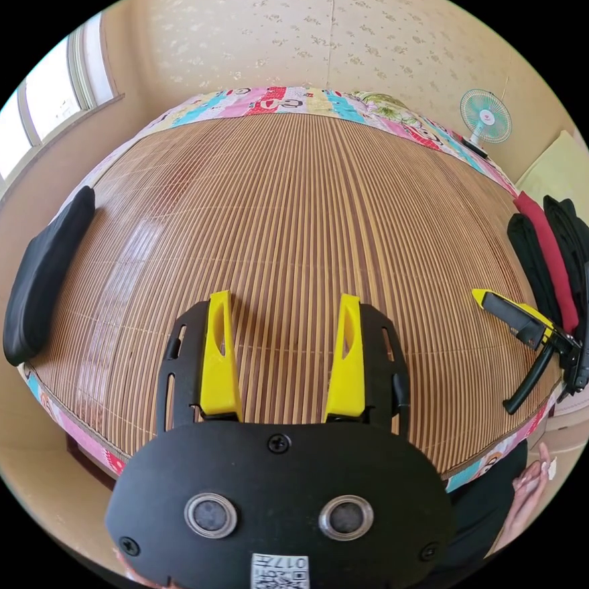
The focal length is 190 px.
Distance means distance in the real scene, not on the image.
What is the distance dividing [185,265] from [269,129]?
1.335 feet

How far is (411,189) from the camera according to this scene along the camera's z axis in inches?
10.73

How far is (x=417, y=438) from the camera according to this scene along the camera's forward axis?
0.384 feet

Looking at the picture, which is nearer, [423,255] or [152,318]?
[152,318]

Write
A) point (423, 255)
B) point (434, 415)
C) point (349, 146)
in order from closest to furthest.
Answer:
1. point (434, 415)
2. point (423, 255)
3. point (349, 146)

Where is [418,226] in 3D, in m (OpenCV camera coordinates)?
(0.179, -0.097, 0.229)

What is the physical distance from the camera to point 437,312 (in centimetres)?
17.3

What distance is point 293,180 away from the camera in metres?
0.249

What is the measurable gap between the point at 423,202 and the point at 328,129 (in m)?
0.310

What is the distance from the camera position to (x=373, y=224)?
22.0 centimetres

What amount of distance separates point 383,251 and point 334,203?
0.299 feet

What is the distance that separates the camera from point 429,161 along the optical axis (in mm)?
358

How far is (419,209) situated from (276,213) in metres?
0.228

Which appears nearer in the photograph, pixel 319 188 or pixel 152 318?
pixel 152 318

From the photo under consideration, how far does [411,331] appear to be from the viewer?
162 mm

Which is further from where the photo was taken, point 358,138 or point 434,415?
point 358,138

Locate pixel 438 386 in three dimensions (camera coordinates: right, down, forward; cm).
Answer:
(14.0, 8.8, 13.8)

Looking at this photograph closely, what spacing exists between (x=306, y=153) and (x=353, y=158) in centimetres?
9.2

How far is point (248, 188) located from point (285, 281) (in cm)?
15.9

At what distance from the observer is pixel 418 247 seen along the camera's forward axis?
0.690ft

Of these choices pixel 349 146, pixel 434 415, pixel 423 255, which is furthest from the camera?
pixel 349 146

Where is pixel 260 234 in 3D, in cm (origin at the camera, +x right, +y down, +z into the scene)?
(-3.7, -6.7, 20.0)

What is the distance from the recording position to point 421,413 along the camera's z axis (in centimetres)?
12.7
